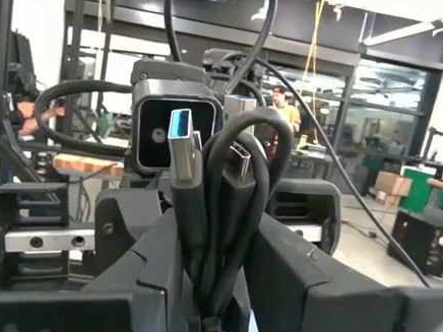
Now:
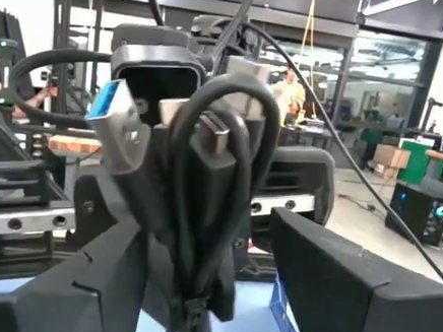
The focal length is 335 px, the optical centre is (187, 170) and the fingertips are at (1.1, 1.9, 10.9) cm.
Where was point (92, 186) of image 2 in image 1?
[113, 208]
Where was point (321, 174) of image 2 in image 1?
[329, 205]
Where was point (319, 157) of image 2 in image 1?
[328, 190]
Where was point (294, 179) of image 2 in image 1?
[302, 209]
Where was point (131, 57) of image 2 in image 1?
[153, 90]
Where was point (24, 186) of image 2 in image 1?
[47, 206]
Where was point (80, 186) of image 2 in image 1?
[101, 208]
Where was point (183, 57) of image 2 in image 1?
[201, 92]
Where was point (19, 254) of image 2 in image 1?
[36, 272]
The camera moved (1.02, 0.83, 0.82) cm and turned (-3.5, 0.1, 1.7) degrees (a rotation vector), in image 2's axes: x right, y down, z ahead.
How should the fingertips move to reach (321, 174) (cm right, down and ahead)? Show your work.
Same point in image 1: (329, 205)
Lens distortion: small
Corrected for the turn = (329, 205) rotated by (3.5, -0.1, -1.7) degrees = (328, 180)
Disparity in x = 328 - 321 = 7 px, too small to triangulate
Estimated depth: about 18.0 cm
Right of the camera = (x - centre x) * depth / focal length = (321 - 187) * 18.0 / 335 = 7.2 cm
Down from the camera = (y - centre y) * depth / focal length = (174 - 170) * 18.0 / 335 = 0.2 cm
From the fingertips = (right, down, depth) - fingertips = (7.2, 0.2, 18.0) - (1.1, 1.9, 10.9) = (6.1, -1.7, 7.1) cm
Would closing now pinch that exact spot? no
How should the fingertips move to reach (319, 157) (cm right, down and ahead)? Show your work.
Same point in image 1: (328, 190)
Lens distortion: small
Corrected for the turn = (328, 190) rotated by (3.5, -0.1, -1.7) degrees = (327, 165)
Disparity in x = 327 - 319 = 8 px, too small to triangulate
Estimated depth: about 17.9 cm
Right of the camera = (x - centre x) * depth / focal length = (319 - 187) * 17.9 / 335 = 7.1 cm
Down from the camera = (y - centre y) * depth / focal length = (157 - 170) * 17.9 / 335 = -0.7 cm
From the fingertips = (right, down, depth) - fingertips = (7.1, -0.7, 17.9) - (1.1, 1.9, 10.9) = (6.0, -2.6, 7.0) cm
Would closing now pinch that exact spot? no
